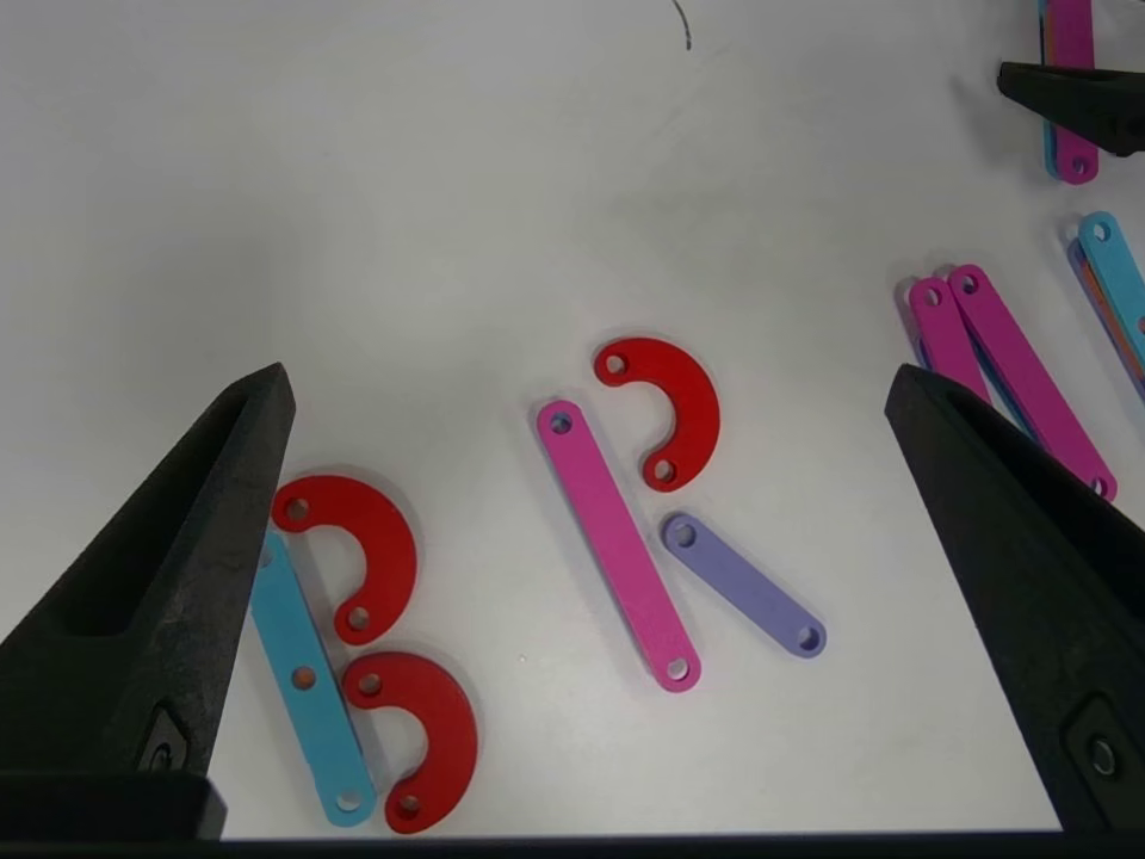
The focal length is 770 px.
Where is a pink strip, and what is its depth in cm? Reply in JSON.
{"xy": [568, 439], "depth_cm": 32.2}
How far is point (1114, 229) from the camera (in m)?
0.367
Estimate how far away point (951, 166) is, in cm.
37.2
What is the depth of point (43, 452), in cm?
30.8
